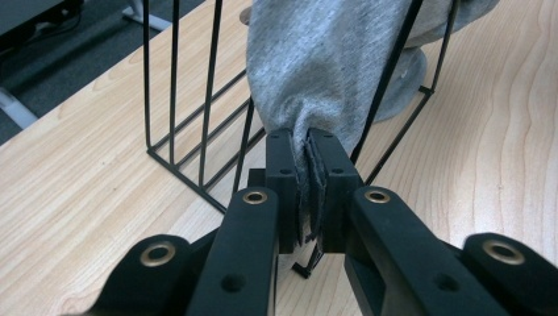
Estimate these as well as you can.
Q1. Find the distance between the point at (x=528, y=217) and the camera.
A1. About 0.184 m.

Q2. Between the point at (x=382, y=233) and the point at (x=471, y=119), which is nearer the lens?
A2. The point at (x=382, y=233), I think.

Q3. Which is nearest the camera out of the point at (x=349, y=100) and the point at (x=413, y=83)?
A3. The point at (x=349, y=100), I think.

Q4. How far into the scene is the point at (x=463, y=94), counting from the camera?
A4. I'd say 0.248 m.

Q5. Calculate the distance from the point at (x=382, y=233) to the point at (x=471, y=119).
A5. Just about 0.224 m.

